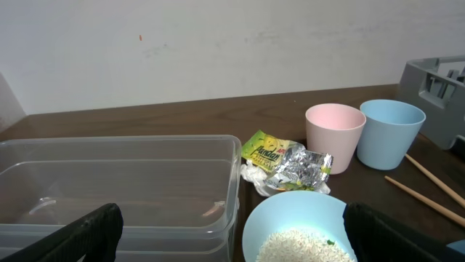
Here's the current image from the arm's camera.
Assuming the lens faces south, is the blue cup at [389, 131] east or west of the wrapper?
West
If every pixel's x is replaced by image width minus x, does the blue cup at [389, 131] then sit to the right or left of the wrapper?
Left
